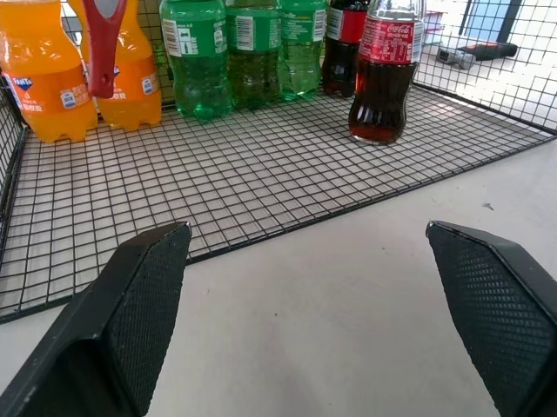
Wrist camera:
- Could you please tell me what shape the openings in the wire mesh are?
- Roughly square
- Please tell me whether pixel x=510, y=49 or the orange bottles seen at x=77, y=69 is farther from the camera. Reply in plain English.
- Pixel x=510, y=49 is further.
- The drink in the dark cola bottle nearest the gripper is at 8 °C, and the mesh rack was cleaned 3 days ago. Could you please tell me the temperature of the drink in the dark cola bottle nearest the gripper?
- The drink is at 8 °C.
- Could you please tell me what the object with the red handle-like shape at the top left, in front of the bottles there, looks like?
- It is a smooth red object with a long, narrow, rounded end hanging down.
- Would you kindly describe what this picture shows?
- A robot's two dark gripper fingers are over a pale surface, facing a black wire mesh rack that holds several bottles of soft drink.
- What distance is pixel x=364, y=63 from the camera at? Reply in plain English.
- It's 32.6 cm away.
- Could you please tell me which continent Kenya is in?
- Africa
